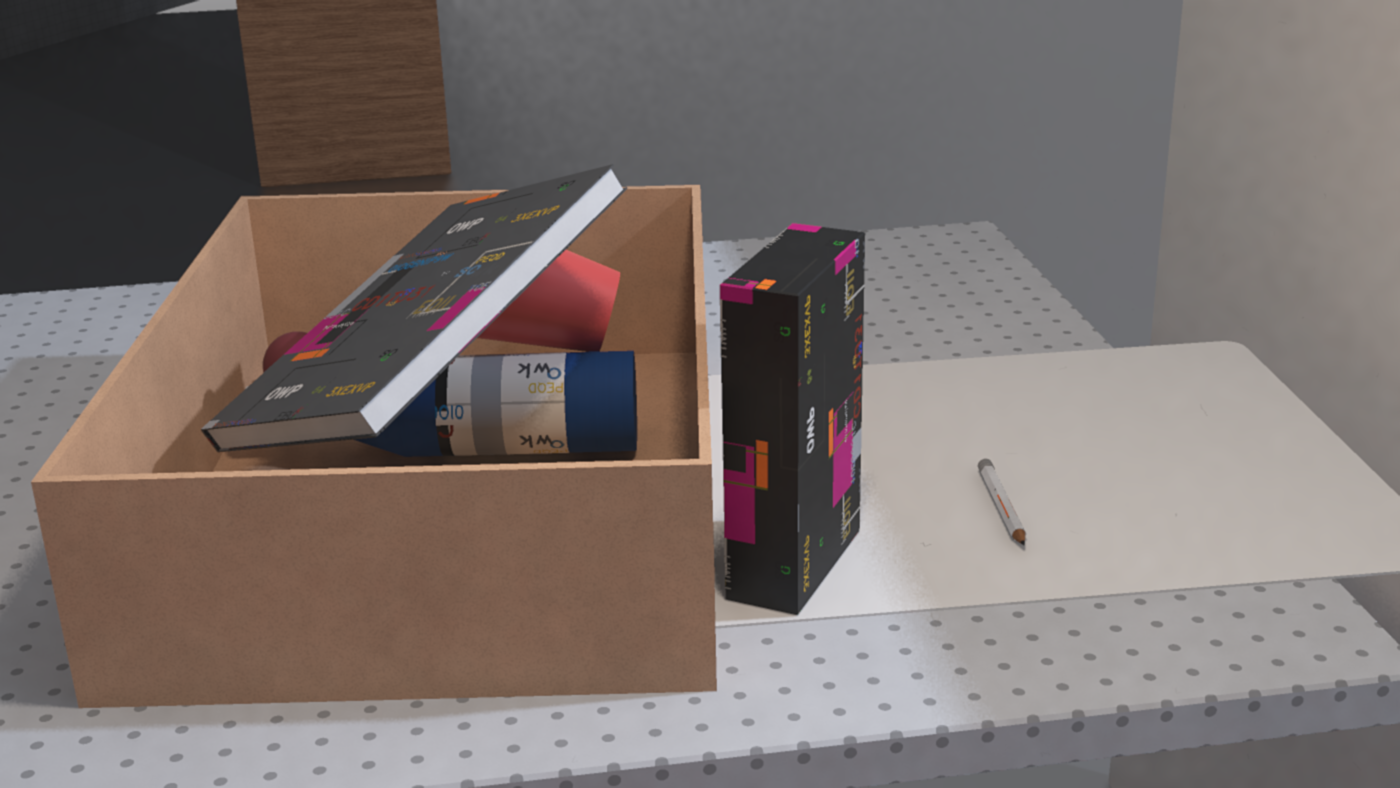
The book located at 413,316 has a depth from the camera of 87.4 cm.
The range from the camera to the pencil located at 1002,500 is 94.5 cm.
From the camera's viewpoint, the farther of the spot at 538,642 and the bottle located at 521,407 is the bottle located at 521,407.
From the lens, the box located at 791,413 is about 81.1 cm away.
